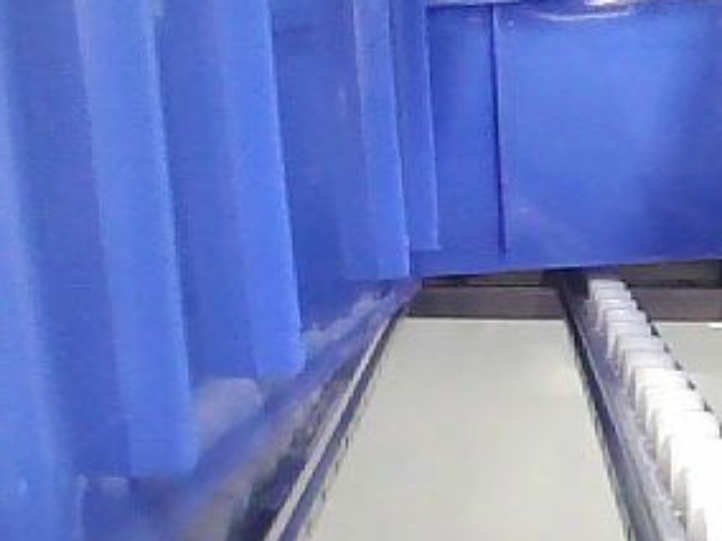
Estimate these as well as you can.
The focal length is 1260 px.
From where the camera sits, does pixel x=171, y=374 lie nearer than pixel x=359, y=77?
Yes.
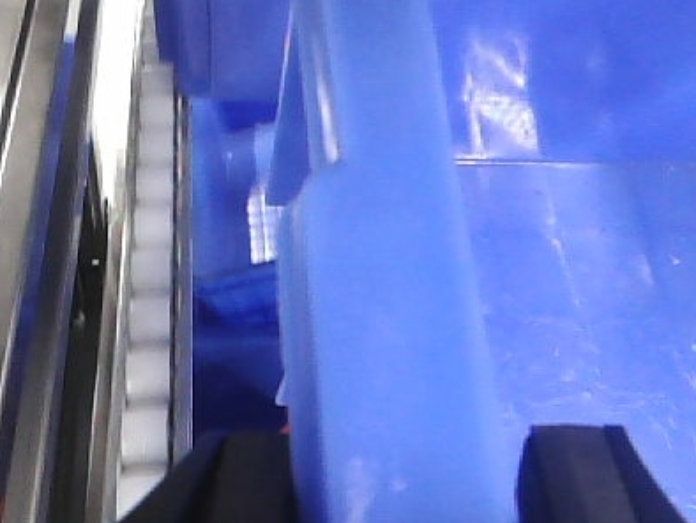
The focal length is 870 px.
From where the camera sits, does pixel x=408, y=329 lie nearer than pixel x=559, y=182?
Yes.
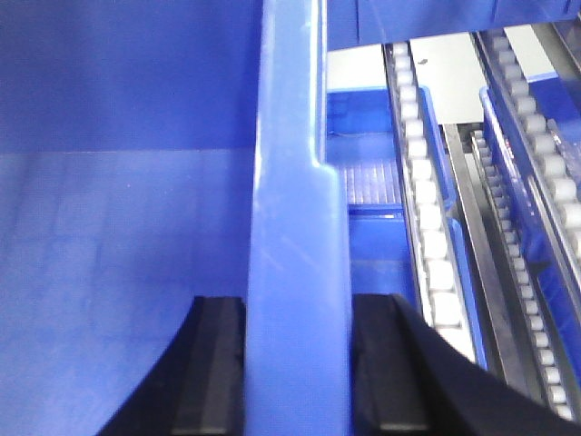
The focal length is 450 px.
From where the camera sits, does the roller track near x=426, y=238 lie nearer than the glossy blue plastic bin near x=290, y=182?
No.
